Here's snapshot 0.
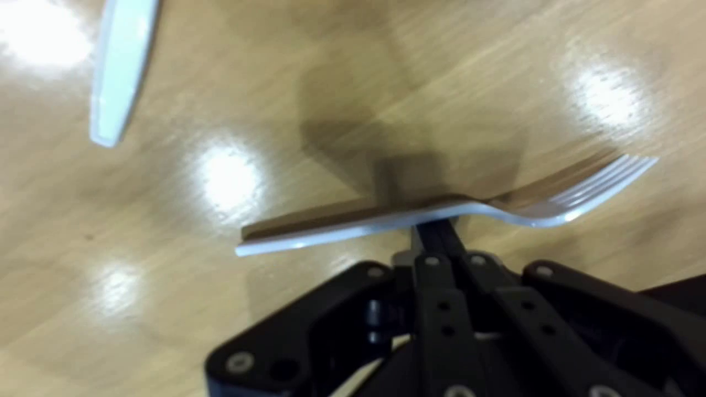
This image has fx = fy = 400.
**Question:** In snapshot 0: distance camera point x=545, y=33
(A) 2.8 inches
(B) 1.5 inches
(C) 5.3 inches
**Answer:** C

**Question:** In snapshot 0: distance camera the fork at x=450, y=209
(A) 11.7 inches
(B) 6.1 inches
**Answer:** B

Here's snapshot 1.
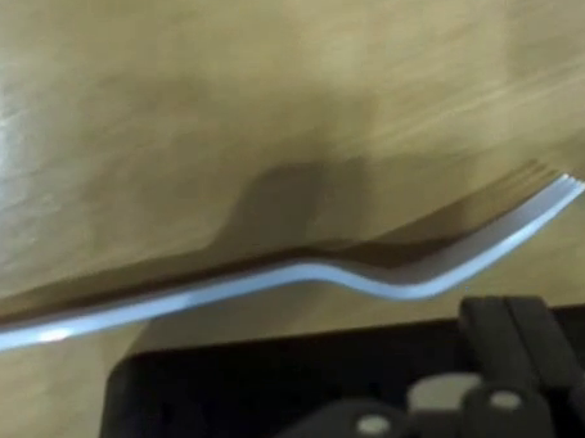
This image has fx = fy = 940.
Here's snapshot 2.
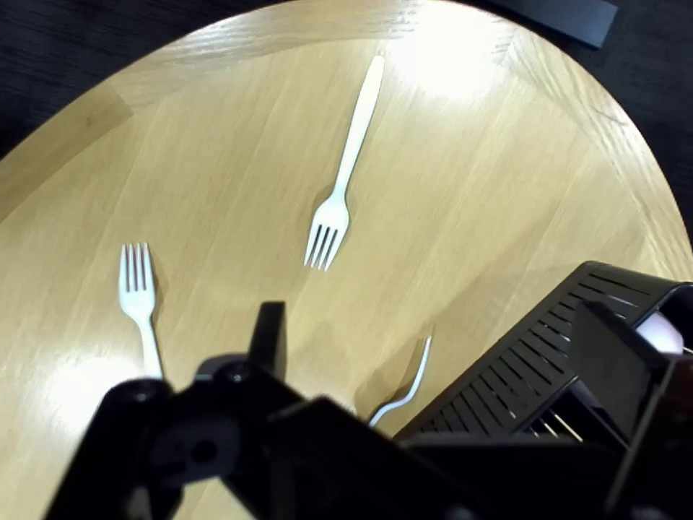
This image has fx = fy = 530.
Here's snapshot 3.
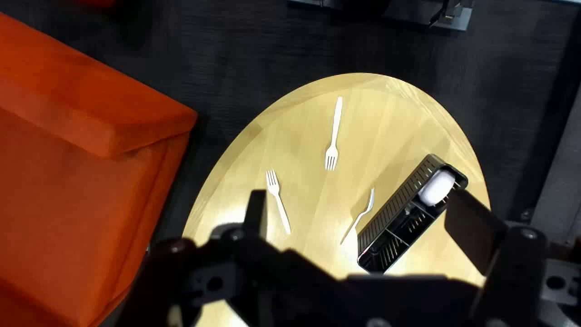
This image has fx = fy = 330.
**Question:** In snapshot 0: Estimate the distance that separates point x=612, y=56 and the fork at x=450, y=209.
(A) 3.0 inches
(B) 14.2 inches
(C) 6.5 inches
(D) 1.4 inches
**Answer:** A

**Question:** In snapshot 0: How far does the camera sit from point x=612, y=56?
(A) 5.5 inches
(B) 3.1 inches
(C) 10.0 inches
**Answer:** A

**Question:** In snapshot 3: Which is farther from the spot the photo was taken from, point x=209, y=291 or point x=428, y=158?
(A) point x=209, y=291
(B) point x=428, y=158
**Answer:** B

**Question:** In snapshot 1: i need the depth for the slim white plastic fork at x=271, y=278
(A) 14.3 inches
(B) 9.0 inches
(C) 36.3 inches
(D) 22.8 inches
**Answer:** B

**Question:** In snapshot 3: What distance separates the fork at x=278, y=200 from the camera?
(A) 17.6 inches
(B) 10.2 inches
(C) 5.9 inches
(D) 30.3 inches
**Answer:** D

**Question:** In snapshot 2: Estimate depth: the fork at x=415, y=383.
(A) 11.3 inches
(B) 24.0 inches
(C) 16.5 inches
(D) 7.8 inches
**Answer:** C

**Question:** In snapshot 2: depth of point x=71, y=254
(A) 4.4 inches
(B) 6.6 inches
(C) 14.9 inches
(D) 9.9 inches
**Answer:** C

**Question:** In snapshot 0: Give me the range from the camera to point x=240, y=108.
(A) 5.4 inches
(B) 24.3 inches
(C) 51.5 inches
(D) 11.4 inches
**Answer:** A

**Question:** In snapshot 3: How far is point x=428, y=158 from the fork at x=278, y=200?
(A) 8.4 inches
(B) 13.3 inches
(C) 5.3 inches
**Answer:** B

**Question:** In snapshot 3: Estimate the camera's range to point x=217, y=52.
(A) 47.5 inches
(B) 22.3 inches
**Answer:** A

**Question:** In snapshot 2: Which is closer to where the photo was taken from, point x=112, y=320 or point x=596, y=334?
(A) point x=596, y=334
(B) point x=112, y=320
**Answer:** A

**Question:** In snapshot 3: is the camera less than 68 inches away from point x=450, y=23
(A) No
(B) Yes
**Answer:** B

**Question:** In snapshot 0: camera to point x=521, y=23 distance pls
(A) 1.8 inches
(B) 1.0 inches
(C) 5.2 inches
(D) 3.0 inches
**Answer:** C

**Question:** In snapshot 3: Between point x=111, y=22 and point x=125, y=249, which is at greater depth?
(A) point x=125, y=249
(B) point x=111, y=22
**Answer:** B

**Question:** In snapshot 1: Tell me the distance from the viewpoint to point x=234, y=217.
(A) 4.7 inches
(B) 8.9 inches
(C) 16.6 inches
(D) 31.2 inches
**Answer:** B

